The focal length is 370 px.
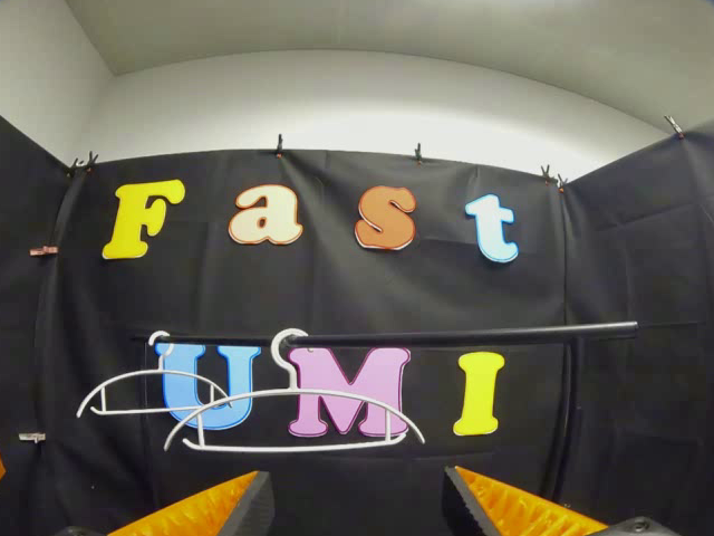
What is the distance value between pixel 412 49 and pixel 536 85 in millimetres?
1004

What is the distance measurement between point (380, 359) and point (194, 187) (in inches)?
34.30

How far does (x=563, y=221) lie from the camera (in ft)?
4.362

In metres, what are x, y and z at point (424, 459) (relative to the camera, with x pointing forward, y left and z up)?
(0.878, -0.200, -0.618)

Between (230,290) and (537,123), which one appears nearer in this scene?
(230,290)

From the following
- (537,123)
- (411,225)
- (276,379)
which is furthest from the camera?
(537,123)

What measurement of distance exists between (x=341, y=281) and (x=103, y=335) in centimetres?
77.4

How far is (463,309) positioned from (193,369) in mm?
836

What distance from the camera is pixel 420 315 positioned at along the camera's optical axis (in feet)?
3.456

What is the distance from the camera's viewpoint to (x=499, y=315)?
1.090 metres

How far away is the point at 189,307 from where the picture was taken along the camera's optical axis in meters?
0.957

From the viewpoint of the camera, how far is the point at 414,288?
3.570 ft

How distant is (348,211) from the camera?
1164 mm

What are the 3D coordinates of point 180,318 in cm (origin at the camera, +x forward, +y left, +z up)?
(94.1, 51.6, -15.5)

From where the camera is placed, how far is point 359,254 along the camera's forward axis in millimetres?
1109

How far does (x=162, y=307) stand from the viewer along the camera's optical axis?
944 millimetres

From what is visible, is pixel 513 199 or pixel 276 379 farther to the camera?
pixel 513 199

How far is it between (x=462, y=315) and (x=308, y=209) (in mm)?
621

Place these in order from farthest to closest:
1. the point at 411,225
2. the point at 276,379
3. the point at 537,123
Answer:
the point at 537,123 > the point at 411,225 > the point at 276,379

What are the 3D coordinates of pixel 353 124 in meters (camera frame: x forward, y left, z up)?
(1.773, 0.018, 0.874)

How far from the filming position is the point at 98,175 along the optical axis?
1.028 metres

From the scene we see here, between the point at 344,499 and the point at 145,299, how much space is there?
892 mm
